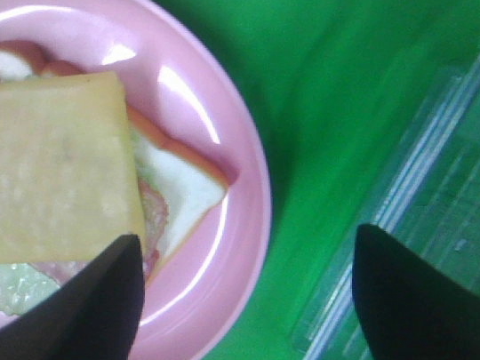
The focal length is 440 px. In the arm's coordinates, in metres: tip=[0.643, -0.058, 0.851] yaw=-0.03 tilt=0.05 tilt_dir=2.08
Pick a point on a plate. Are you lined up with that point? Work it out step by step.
Plate: pixel (92, 22)
Where the gripper would land: (243, 157)
Error right in the picture ≈ -0.069 m
Error up in the picture ≈ 0.056 m
Picture right, in the arm's axes = (cos(yaw), sin(yaw)) = (cos(-0.03), sin(-0.03)) = (1.000, -0.030)
Picture up, in the arm's axes = (-sin(yaw), cos(yaw)) = (0.030, 1.000)
Move = error right * picture right + error up * picture up = -0.069 * (1.000, -0.030) + 0.056 * (0.030, 1.000) = (-0.067, 0.058) m
Target = tip + move = (0.643, -0.058) + (-0.067, 0.058) = (0.576, 0.000) m
Length of the move = sqrt((-0.067)^2 + 0.058^2) = 0.089 m
Lined up (within 0.02 m)? 0.089 >= 0.02, so no
